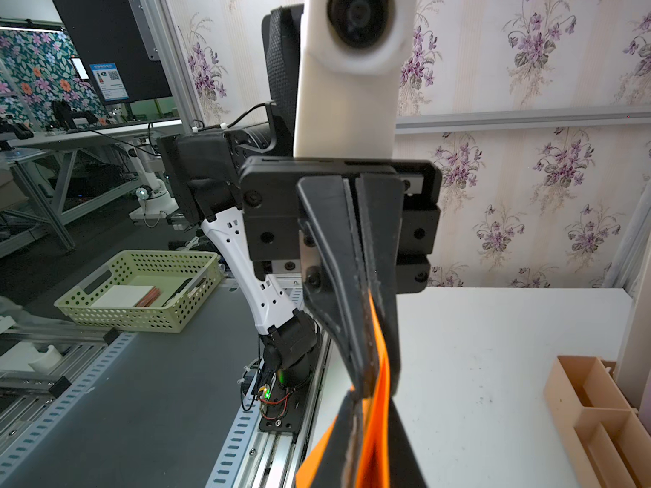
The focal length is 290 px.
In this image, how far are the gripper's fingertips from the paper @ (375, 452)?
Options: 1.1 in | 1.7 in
1.1 in
